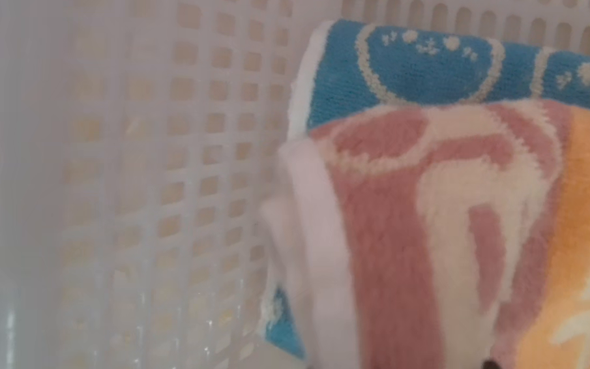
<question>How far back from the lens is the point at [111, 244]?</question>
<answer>14.3 cm</answer>
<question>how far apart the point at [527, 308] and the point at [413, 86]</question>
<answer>7.5 cm</answer>
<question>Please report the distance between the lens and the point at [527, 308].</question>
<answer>11.8 cm</answer>
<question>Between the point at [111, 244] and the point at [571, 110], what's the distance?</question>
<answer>13.7 cm</answer>
